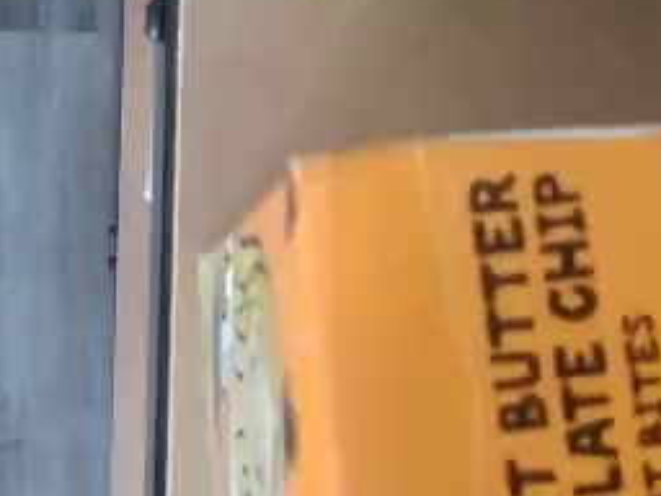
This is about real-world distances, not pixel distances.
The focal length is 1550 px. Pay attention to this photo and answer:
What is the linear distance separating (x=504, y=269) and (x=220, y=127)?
0.16 m

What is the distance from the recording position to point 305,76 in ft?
0.95

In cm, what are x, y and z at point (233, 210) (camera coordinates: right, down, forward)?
(-1.8, -0.7, 28.6)

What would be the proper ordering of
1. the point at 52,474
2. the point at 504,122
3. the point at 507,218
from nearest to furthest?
the point at 507,218, the point at 504,122, the point at 52,474

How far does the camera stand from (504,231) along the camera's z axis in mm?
137

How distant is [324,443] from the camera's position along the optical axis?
0.453 ft

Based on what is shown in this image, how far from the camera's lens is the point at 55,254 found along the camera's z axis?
39.08 inches

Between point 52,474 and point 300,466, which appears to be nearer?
point 300,466

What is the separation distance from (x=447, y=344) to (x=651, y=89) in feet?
0.57

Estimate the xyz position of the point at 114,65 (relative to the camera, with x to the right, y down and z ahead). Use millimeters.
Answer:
(-141, -119, 1010)

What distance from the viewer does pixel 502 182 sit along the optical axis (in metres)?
0.14

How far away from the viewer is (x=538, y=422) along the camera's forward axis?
13.7 cm

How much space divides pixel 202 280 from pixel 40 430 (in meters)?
0.74

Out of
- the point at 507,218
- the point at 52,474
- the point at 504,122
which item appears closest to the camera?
the point at 507,218

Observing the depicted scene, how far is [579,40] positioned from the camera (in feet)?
0.97

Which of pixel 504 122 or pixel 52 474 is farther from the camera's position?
pixel 52 474

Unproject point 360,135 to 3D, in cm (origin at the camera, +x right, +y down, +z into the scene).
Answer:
(0.6, -2.1, 29.1)

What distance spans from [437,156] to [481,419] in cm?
2.3

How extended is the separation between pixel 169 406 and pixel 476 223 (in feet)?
0.52

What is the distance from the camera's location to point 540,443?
137 mm

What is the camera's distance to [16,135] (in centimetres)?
99.5
